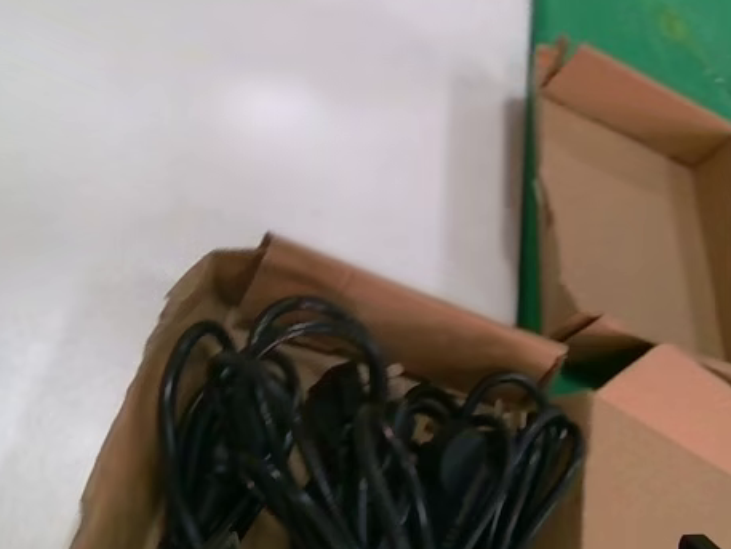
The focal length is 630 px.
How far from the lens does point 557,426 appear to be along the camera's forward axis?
0.33m

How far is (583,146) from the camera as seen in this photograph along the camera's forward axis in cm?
50.6

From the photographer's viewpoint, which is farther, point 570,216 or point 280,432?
point 570,216

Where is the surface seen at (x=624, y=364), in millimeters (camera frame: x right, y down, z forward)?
(165, 57, 386)

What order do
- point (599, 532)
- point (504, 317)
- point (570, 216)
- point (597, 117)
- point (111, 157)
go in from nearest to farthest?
point (599, 532), point (111, 157), point (504, 317), point (570, 216), point (597, 117)

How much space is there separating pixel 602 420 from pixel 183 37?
0.35 m

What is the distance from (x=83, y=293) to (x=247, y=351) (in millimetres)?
97

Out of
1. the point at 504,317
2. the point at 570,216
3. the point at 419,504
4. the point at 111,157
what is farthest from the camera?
the point at 570,216

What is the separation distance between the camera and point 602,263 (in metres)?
0.46

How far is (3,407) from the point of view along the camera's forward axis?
286 millimetres

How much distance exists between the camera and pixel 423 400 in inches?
13.43

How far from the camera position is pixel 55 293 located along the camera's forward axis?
0.32 metres

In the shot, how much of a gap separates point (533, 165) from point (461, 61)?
0.13 m

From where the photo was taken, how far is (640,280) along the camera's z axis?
46.4cm

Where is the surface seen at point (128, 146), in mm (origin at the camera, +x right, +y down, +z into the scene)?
(-134, -73, 368)

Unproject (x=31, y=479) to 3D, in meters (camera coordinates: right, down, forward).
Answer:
(-0.143, 0.088, 0.276)

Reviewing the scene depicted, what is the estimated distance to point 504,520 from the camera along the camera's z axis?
29.5 centimetres

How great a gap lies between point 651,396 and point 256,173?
272mm

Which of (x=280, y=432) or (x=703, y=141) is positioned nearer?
(x=280, y=432)

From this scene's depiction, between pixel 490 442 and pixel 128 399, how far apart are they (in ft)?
0.55

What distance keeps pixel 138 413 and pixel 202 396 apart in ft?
0.12

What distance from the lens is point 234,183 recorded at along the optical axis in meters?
0.38

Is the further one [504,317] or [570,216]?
[570,216]
